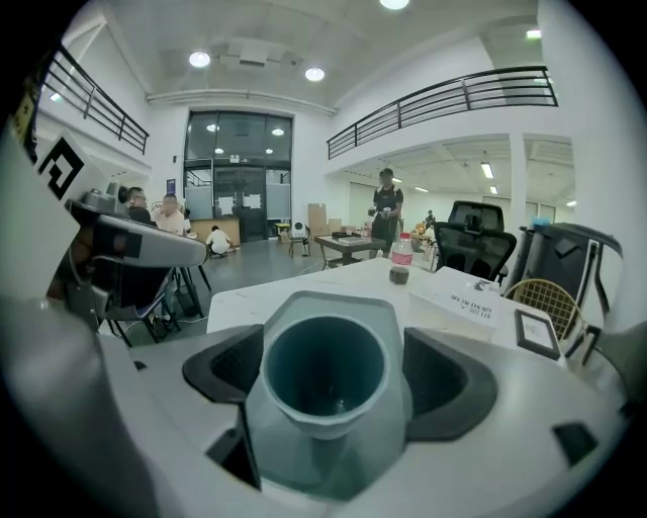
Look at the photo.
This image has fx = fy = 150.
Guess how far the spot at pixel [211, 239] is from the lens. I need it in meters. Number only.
2.96
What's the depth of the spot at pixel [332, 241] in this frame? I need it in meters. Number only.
1.60
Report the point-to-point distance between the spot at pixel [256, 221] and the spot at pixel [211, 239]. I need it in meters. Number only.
2.03
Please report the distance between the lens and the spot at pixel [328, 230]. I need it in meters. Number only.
5.78
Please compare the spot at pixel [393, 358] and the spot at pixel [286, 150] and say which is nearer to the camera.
spot at pixel [393, 358]
